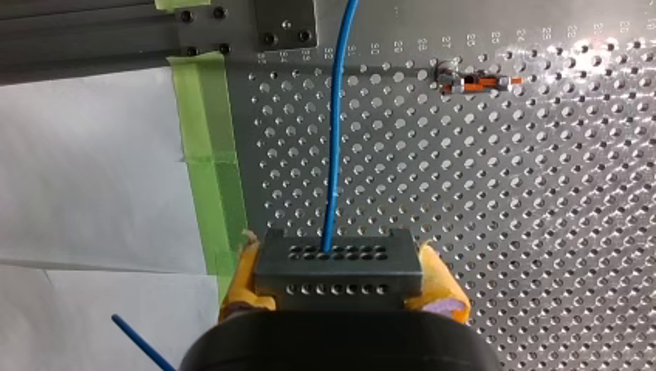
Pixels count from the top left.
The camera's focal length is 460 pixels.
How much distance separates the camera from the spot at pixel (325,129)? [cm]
I'd say 42.5cm.
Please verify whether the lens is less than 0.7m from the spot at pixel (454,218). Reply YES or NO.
YES
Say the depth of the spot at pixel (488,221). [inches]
The spot at pixel (488,221) sits about 17.1in away.
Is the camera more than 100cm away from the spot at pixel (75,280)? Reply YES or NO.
NO
